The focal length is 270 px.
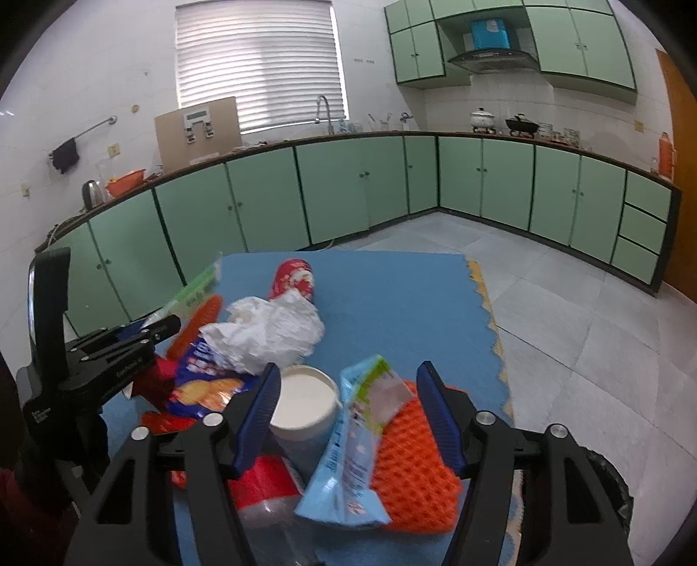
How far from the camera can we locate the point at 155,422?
157 mm

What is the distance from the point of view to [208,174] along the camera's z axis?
1.221m

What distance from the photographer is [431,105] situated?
7.727ft

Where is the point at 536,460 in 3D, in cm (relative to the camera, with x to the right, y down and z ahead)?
(5.7, 5.1, 5.5)

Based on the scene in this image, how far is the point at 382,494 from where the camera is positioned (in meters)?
0.134

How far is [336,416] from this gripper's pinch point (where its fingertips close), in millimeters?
47

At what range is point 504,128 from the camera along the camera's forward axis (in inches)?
72.55

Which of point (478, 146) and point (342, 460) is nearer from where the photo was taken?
point (342, 460)

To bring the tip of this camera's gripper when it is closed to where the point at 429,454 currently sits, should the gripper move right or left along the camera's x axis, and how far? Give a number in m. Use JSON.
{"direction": "right", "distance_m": 0.052}

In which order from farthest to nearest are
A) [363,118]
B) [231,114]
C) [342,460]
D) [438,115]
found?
[438,115] → [363,118] → [231,114] → [342,460]

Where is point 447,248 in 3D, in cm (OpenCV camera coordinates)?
(65.3, -32.1, 168.8)

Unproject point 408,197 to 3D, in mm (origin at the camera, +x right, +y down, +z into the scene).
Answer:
(500, -831, 2111)

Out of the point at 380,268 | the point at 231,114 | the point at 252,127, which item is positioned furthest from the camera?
the point at 252,127

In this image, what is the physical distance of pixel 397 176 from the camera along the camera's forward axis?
1.947 meters

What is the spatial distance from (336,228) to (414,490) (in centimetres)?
181.0

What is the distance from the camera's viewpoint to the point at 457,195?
7.036 feet

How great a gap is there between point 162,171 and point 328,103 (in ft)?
4.895

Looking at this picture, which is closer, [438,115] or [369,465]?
[369,465]

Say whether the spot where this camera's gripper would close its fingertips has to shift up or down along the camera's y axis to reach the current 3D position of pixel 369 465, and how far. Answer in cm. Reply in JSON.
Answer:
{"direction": "down", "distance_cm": 7.5}

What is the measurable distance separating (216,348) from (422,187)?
7.624 ft

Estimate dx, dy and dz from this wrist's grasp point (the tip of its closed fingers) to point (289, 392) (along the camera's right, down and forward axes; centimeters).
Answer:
(-4.0, 2.6, 3.4)

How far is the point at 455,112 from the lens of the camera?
2183mm

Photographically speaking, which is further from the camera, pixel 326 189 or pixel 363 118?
pixel 363 118

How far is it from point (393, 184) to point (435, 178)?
1.803 feet

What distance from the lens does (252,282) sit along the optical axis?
460 mm

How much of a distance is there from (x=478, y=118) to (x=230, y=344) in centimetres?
253.5

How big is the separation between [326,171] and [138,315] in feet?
4.956
